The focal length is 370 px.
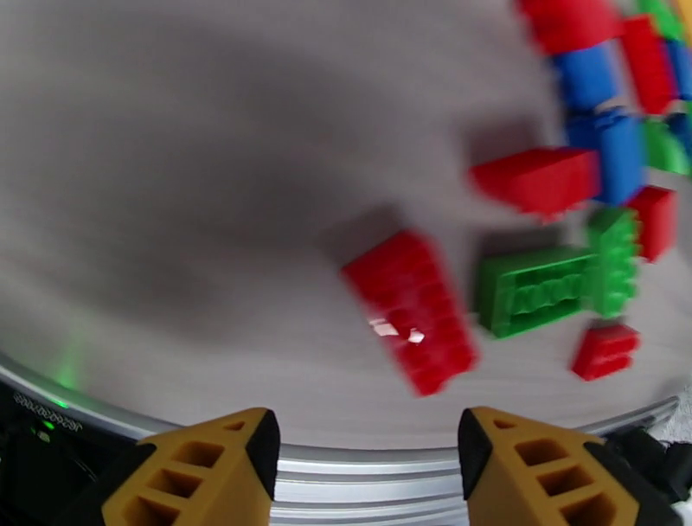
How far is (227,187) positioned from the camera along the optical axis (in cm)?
11.5

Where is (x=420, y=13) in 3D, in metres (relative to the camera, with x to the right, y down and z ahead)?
(0.025, -0.095, 0.118)

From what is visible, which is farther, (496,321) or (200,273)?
(496,321)

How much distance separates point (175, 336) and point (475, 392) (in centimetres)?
15.2

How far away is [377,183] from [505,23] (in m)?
0.100

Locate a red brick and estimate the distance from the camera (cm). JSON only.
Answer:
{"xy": [411, 311], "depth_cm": 12.7}

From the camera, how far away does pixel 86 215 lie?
0.327 feet

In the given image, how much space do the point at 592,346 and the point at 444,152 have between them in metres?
0.169

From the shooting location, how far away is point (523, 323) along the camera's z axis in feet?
0.487

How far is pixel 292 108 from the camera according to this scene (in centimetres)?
11.5

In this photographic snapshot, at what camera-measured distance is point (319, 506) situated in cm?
17.2

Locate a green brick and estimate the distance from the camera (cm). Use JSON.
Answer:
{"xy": [528, 291], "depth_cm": 14.5}

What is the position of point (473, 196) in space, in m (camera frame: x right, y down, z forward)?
(0.049, -0.025, 0.146)

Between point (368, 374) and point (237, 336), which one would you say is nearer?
point (237, 336)

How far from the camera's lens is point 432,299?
0.128 m

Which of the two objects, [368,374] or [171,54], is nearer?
[171,54]

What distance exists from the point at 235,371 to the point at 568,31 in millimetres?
201

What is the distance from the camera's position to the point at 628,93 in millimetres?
167

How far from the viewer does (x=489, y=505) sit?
0.064 m
